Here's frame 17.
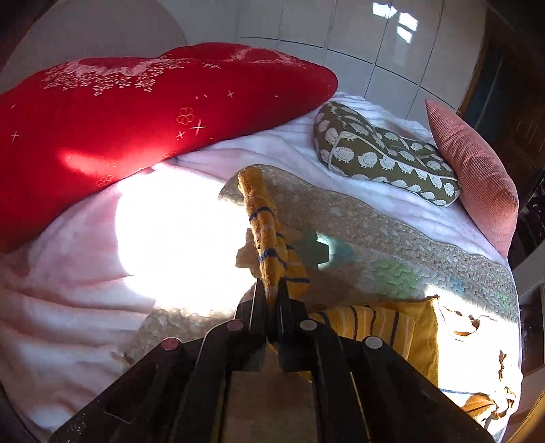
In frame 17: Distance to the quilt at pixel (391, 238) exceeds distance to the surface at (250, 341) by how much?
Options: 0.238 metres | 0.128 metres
0.238 metres
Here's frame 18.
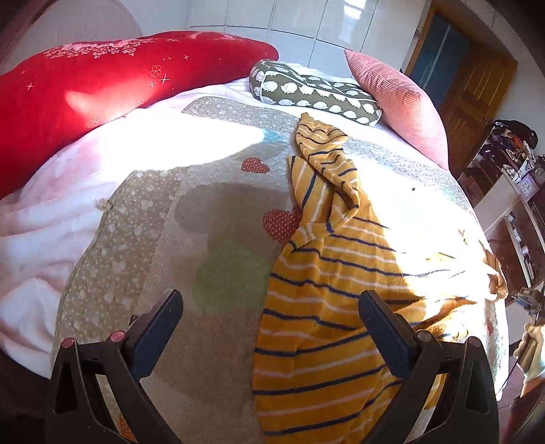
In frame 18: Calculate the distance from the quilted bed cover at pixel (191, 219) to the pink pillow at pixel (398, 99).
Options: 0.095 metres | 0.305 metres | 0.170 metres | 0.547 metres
0.547 metres
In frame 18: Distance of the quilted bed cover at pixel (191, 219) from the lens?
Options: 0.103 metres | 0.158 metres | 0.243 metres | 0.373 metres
0.243 metres
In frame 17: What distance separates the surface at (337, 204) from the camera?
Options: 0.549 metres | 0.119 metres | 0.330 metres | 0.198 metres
0.330 metres
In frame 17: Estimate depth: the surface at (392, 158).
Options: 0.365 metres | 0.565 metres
0.365 metres
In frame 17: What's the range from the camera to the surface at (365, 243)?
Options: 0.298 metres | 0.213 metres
0.298 metres
